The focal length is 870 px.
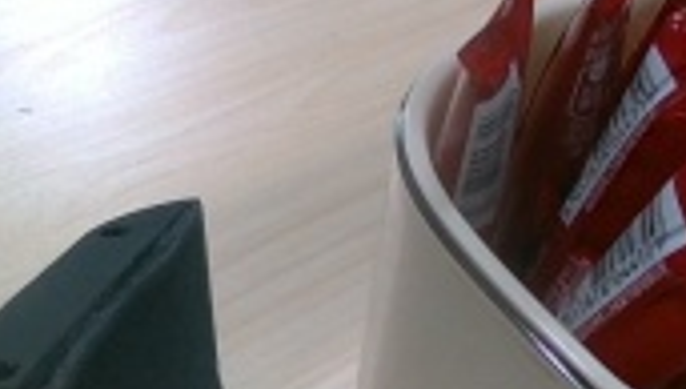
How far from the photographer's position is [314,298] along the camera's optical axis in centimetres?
28.0

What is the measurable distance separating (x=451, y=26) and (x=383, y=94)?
6.2cm

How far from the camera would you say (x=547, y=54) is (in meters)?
0.146

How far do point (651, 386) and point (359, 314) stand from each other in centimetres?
16.1

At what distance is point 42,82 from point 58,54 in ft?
0.056

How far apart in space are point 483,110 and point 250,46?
10.14 inches

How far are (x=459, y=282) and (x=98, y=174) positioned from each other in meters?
0.211

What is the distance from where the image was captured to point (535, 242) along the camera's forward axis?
0.523 feet

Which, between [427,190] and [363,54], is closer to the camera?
[427,190]

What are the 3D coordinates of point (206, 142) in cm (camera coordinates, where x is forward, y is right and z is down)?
(32.4, -4.8, -1.9)

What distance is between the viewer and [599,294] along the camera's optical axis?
5.08 inches

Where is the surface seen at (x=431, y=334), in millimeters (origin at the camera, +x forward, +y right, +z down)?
(136, 14, 22)

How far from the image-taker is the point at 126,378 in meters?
0.080

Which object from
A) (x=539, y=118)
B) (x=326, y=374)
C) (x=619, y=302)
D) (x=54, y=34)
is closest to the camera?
(x=619, y=302)

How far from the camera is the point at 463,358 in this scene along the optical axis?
0.130 meters

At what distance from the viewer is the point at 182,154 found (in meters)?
0.318

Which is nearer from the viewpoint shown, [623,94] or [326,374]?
[623,94]

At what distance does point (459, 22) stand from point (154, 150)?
0.516ft

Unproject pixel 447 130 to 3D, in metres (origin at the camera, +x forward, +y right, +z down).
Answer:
(0.129, 0.016, -0.010)

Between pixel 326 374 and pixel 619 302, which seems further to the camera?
pixel 326 374

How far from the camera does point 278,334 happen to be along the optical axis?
0.269 metres

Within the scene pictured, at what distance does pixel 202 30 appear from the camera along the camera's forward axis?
37.0 centimetres

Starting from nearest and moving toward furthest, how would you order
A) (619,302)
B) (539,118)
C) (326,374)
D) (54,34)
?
1. (619,302)
2. (539,118)
3. (326,374)
4. (54,34)
